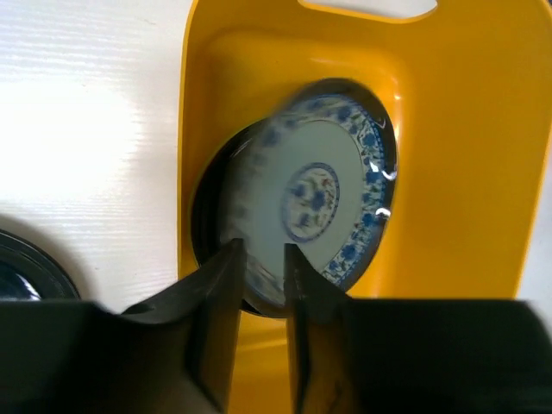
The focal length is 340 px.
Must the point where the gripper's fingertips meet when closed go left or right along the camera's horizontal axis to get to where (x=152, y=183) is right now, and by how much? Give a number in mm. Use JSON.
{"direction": "left", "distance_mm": 81}

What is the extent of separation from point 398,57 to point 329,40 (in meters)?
0.059

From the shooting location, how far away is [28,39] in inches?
7.77

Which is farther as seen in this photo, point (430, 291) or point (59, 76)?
point (430, 291)

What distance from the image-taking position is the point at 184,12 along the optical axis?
0.720ft

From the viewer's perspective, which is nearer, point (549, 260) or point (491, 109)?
point (491, 109)

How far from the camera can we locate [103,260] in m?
0.241

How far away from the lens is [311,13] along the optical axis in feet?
0.645

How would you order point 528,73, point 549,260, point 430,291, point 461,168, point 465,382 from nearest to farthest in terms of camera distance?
point 465,382 < point 528,73 < point 461,168 < point 430,291 < point 549,260

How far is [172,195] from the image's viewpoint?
24.5 centimetres

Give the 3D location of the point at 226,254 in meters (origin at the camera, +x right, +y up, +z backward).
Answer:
(-0.019, -0.017, -0.129)

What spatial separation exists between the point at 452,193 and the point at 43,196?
28.6 cm

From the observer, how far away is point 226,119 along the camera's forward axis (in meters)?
0.241

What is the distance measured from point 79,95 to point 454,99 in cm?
25.4

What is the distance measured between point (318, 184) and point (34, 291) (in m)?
0.196

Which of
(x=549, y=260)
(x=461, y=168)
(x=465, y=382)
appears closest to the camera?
(x=465, y=382)

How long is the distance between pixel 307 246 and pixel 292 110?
3.42 inches

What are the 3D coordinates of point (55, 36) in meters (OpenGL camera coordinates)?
(-0.132, 0.104, -0.201)

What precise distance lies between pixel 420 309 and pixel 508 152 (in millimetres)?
227

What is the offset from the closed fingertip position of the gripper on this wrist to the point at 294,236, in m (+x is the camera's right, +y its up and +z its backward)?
(0.018, 0.000, -0.068)

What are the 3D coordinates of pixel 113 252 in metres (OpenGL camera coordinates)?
(-0.117, -0.030, -0.242)

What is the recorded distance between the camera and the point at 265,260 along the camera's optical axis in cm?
21.0

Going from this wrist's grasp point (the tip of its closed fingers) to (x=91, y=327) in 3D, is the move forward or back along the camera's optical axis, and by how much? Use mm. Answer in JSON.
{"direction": "back", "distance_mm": 109}

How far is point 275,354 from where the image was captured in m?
0.306

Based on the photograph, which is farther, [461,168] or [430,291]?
[430,291]

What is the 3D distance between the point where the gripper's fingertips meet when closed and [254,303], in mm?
80

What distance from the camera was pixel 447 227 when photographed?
25.8 centimetres
